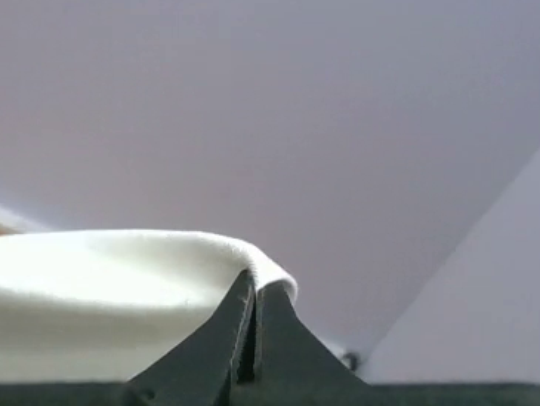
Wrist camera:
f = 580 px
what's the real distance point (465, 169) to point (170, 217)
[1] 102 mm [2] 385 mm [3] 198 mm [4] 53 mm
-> 2
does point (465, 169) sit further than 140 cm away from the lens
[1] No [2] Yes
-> 1
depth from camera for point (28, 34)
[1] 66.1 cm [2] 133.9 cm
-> 1
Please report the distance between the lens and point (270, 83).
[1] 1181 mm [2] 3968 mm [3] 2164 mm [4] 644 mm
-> 4
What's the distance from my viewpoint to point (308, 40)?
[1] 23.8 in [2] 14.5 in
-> 1
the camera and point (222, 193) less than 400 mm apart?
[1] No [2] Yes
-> 1
